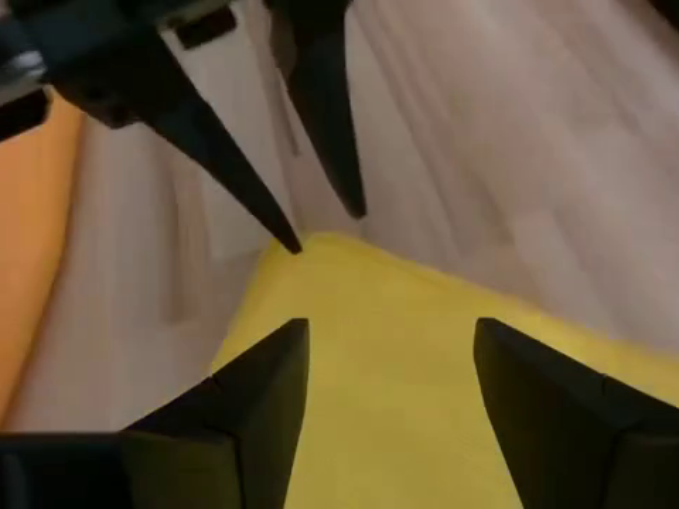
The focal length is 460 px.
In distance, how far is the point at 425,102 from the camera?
256 millimetres

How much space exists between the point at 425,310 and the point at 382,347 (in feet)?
0.080

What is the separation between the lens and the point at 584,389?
6.9 cm

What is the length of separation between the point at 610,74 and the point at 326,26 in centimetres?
20.5

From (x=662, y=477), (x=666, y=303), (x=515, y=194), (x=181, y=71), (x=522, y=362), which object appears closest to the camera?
(x=662, y=477)

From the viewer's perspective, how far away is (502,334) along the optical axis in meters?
0.095

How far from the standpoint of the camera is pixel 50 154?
0.245 meters

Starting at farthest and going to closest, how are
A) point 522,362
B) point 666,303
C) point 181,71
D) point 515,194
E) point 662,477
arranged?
point 515,194, point 666,303, point 181,71, point 522,362, point 662,477

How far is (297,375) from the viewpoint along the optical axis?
3.57 inches

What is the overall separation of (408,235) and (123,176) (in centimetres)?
15.1

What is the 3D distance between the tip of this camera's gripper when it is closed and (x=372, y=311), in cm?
8.8

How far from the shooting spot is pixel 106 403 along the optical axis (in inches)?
7.31

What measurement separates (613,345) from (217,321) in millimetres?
165

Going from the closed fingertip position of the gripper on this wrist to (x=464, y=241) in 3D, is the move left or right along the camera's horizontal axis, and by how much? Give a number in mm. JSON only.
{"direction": "right", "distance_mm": 43}

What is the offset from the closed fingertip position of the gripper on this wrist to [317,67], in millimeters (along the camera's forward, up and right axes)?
(28, 75, -21)

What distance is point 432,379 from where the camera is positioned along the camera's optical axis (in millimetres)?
180

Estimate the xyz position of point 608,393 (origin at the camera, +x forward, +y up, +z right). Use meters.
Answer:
(0.068, -0.021, 0.041)

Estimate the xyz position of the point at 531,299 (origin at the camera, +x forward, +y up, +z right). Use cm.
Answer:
(19.4, -1.9, 8.3)

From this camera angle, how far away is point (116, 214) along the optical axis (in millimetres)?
233

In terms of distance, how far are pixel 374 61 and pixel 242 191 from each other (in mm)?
175

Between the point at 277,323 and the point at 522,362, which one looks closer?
the point at 522,362

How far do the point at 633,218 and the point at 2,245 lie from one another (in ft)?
0.954

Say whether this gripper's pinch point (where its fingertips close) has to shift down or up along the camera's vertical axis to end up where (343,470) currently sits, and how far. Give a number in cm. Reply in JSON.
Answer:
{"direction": "down", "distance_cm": 5.9}

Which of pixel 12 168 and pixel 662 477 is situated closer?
pixel 662 477

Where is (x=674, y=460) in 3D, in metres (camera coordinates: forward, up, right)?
(0.049, -0.023, 0.037)

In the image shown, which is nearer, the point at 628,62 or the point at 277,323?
the point at 277,323

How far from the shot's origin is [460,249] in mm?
209
